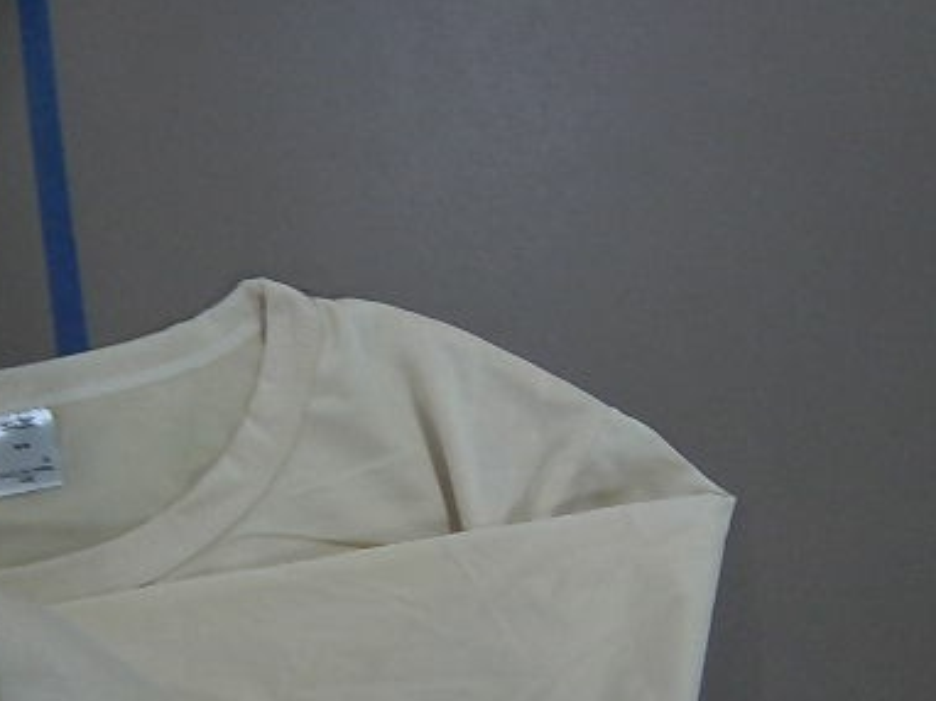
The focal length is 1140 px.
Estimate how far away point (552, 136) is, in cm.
42.1
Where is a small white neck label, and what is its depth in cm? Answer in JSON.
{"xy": [18, 442], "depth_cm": 36.3}
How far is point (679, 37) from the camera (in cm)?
43.9
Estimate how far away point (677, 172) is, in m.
0.43
